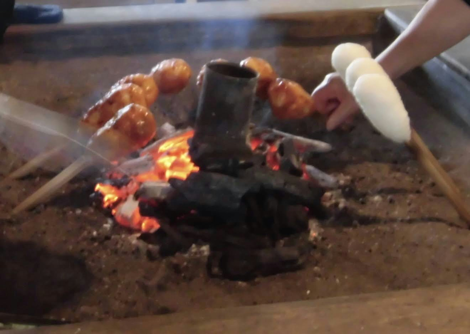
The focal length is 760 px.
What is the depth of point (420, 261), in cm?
117.7
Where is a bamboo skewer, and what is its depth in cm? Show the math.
Pixel: (54, 184)
Opposite edges: (13, 214), (91, 158)
Size in the image = sqrt((91 - 13)^2 + (214 - 158)^2) = 96 px
Actual size: about 16.4 cm
Depth = focal length * actual size / size in the image = 760 * 16.4 / 96 = 129.8 cm
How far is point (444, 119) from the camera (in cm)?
150.4
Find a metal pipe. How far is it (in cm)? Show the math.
Pixel: (224, 114)
Opposite edges: (214, 162), (234, 64)
Size in the image = sqrt((234 - 214)^2 + (162 - 64)^2) = 100 px
Actual size: about 16.3 cm
Depth = focal length * actual size / size in the image = 760 * 16.3 / 100 = 123.9 cm
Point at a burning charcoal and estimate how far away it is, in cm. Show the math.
Pixel: (211, 194)
Opposite edges: (168, 196), (258, 190)
Size in the image = sqrt((258 - 168)^2 + (196 - 190)^2) = 90 px
Actual size: about 14.3 cm
Depth = focal length * actual size / size in the image = 760 * 14.3 / 90 = 120.8 cm
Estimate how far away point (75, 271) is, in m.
1.160
